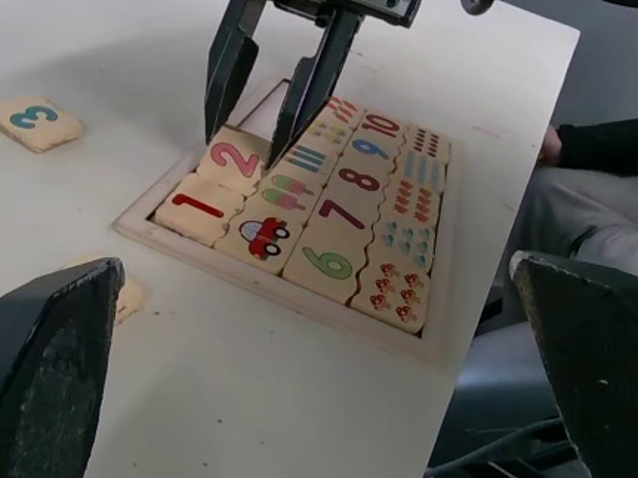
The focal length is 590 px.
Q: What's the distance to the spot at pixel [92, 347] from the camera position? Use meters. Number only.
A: 0.089
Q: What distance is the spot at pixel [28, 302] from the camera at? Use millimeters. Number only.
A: 73
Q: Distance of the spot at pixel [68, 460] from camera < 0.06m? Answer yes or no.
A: No.
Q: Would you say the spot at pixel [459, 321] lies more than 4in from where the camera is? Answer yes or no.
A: Yes.
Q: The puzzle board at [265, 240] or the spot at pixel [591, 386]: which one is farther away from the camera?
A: puzzle board at [265, 240]
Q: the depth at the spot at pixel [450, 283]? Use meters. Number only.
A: 0.260
